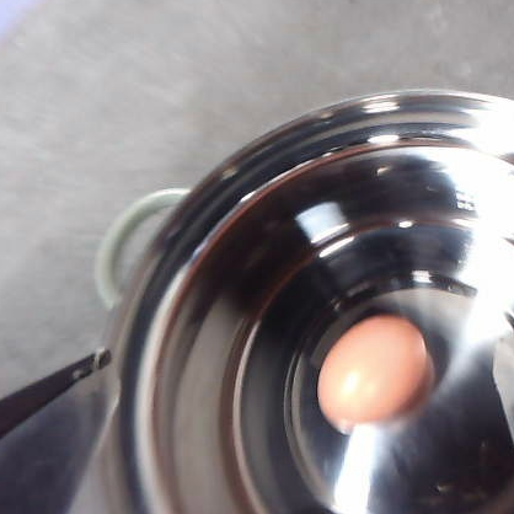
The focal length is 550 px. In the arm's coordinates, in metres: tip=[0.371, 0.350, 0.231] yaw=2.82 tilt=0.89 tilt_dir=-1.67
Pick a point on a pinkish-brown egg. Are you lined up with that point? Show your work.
Pinkish-brown egg: at (374, 373)
Spot straight below the gripper: (394, 463)
Offset right in the picture ≈ -0.001 m
Offset up in the picture ≈ 0.032 m
Picture right, in the arm's axes = (cos(yaw), sin(yaw)) = (cos(2.82), sin(2.82)) = (-0.949, 0.316)
Picture up, in the arm's axes = (-sin(yaw), cos(yaw)) = (-0.316, -0.949)
Move = offset right × picture right + offset up × picture up = -0.001 × (-0.949, 0.316) + 0.032 × (-0.316, -0.949) = (-0.009, -0.031) m
Target = tip + move = (0.371, 0.350) + (-0.009, -0.031) = (0.362, 0.319) m
Distance to move = √((-0.009)² + (-0.031)²) = 0.032 m
Lined up (within 0.02 m)? 0.032 ≥ 0.02, so no
